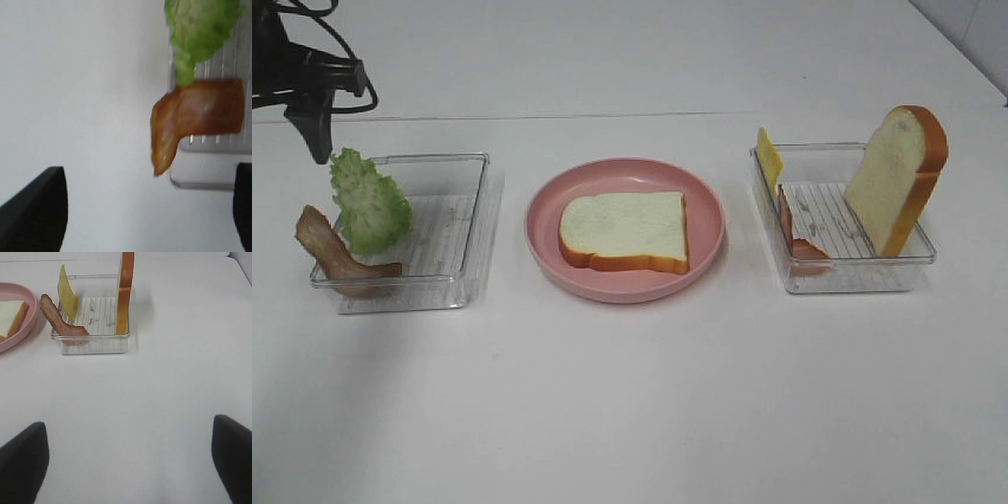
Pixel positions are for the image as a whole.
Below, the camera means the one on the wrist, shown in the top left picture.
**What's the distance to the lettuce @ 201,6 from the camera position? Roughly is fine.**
Its depth is about 0.23 metres.

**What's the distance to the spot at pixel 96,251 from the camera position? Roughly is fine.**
Its depth is about 0.31 metres.

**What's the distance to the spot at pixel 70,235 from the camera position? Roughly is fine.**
Its depth is about 0.31 metres.

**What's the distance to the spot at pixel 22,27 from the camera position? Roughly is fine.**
Its depth is about 0.27 metres.

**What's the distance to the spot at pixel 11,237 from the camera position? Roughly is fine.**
Its depth is about 0.08 metres.

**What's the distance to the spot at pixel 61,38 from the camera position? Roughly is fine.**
Its depth is about 0.27 metres.

